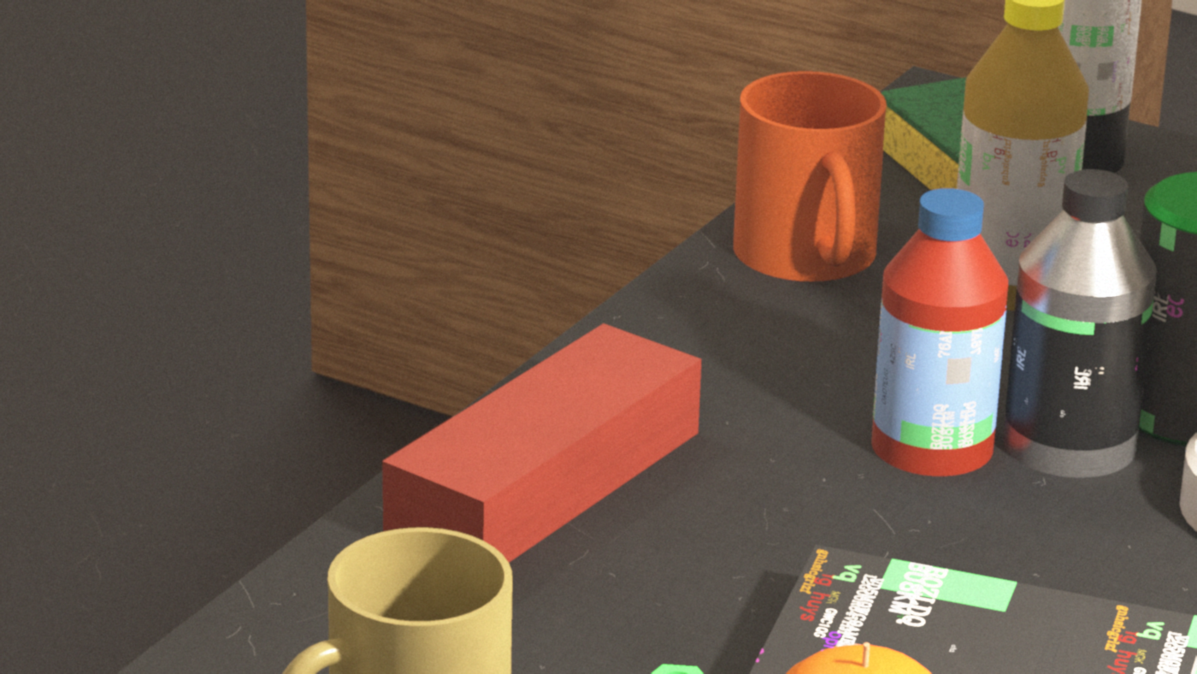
How far into the scene is the block @ x=547, y=442, counting from the camera in m? Round it.
1.6

The surface at x=500, y=14 is further than the mug @ x=809, y=175 by how much in m? Round it.
1.3

Please determine how far apart the surface at x=167, y=431 and the block @ x=547, y=442 are. I need it in m. Round it.
1.7

Checking: how far is the surface at x=1146, y=36 from my camera right now in m? Round it.
2.9

the bottle @ x=1023, y=130 vs the surface at x=424, y=558, which is further away
bottle @ x=1023, y=130

Tell me the distance from the viewpoint to the surface at x=236, y=285. I need it in m. Round it.
3.5

Where along the depth axis is the surface at x=381, y=183, counting from the camera in m? Round it.
3.2

